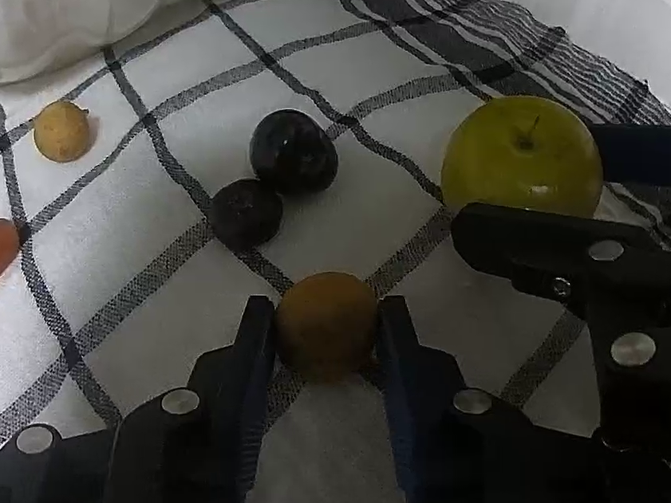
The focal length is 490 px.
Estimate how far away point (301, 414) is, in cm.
11.4
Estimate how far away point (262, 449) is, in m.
0.108
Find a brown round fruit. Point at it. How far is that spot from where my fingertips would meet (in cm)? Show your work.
Where the fingertips would meet: at (323, 313), depth ≈ 13.1 cm
Brown round fruit: at (328, 324), depth ≈ 10.7 cm
Ahead = object depth - fingertip depth = 10.7 - 13.1 = -2.4 cm
Right of the fingertips ≈ 0.1 cm
Down from the fingertips ≈ -0.4 cm
Total distance = √(ahead² + right² + down²) = √((-2.4)² + 0.1² + (-0.4)²) = 2.4 cm
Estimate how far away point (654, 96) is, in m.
0.212
